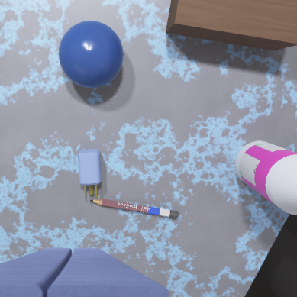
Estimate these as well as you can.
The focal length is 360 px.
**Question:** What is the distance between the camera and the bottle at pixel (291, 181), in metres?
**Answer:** 0.326 m.

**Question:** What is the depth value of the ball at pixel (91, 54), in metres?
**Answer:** Looks like 0.343 m.

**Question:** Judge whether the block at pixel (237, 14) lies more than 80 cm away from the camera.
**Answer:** No

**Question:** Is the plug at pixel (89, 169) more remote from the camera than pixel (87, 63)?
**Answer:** Yes

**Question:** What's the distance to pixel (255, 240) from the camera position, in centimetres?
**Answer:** Around 46.3 cm.

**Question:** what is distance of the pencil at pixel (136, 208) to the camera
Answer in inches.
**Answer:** Depth: 17.0 in.

